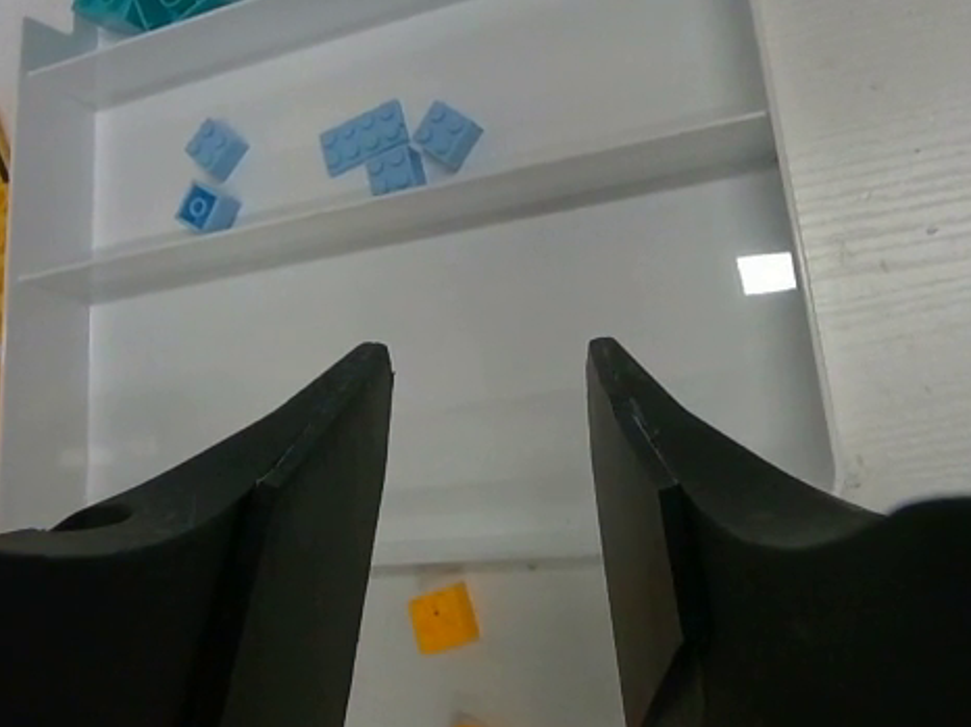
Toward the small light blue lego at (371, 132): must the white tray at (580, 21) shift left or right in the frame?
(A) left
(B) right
A
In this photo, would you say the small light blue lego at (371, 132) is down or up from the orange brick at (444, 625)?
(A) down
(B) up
B
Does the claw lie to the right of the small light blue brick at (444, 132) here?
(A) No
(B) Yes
B
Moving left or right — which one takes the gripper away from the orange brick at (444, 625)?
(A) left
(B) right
B
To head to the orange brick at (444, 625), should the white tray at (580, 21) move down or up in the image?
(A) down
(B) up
A
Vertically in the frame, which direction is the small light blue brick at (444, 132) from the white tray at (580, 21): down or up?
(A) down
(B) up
A
